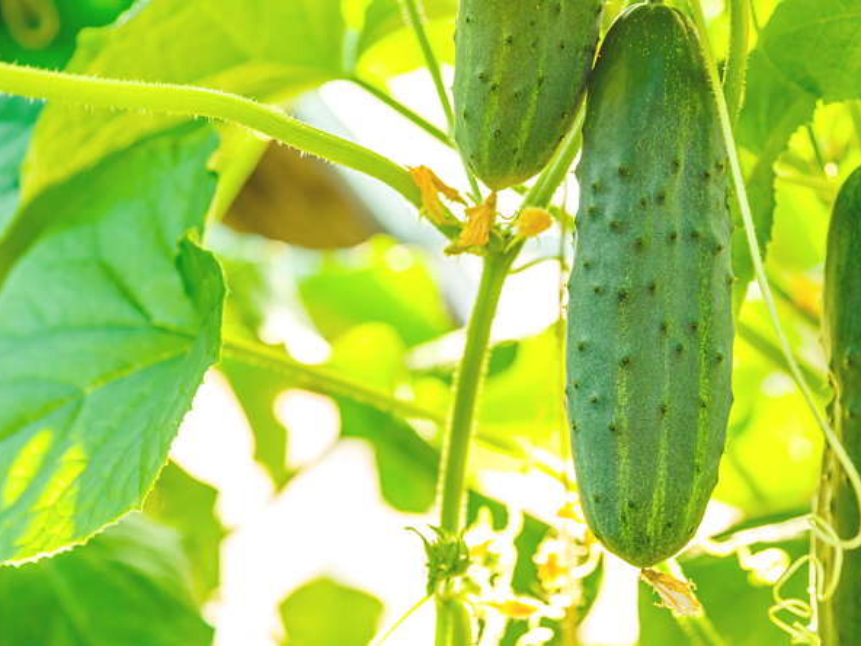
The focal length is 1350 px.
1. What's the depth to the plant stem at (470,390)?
Roughly 303 mm.
